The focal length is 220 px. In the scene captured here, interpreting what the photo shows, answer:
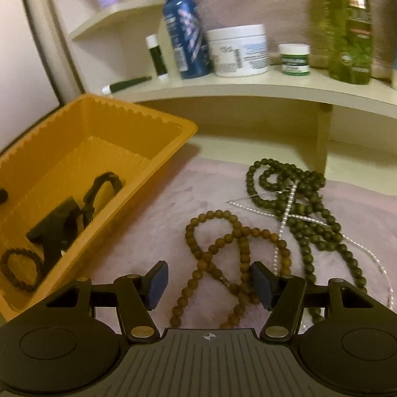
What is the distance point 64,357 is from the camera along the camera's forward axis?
3.9cm

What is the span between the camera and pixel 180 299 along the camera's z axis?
16.0 centimetres

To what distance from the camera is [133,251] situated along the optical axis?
0.20m

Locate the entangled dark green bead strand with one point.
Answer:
(315, 229)

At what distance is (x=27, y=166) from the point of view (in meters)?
0.26

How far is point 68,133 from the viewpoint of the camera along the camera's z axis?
0.30 metres

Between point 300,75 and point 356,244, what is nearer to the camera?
point 356,244

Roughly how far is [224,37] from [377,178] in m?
0.23

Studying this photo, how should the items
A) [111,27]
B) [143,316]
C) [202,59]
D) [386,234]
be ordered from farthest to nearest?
[111,27] > [202,59] > [386,234] > [143,316]

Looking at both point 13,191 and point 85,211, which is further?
point 13,191

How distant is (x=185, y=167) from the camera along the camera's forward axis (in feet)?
0.94

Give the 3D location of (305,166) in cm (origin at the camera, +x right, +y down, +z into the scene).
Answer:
(12.3, -3.8, 24.4)

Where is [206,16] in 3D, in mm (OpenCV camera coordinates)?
(7, -226, 219)

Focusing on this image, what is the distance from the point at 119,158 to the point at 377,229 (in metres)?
0.32

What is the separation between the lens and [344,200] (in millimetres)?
188

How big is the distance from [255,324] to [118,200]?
144mm

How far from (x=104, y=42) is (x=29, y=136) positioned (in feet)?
0.65

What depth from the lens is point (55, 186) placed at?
0.28m

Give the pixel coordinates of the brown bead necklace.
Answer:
[225, 241]
